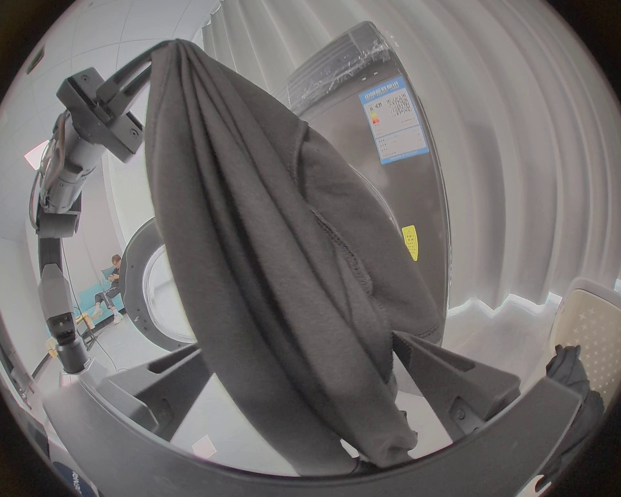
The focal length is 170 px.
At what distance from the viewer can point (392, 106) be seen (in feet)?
0.539

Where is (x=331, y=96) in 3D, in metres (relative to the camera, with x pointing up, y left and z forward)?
(0.235, -0.032, 0.203)

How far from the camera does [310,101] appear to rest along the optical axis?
22.4 cm

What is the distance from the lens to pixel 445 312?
22.3cm

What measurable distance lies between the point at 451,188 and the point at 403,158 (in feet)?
1.413

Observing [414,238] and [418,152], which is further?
[414,238]

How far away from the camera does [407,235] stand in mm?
226

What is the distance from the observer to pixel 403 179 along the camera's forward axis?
0.655 feet

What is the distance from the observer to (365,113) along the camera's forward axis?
19.0cm

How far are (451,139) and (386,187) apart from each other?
0.480m

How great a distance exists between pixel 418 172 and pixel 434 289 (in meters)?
0.178

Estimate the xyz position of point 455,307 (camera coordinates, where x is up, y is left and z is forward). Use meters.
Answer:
(-0.246, -0.604, 0.545)

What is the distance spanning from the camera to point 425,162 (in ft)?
0.566

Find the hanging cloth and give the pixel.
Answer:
[272,259]

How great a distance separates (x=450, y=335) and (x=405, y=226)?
1.899ft

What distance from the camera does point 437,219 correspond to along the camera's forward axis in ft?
0.622
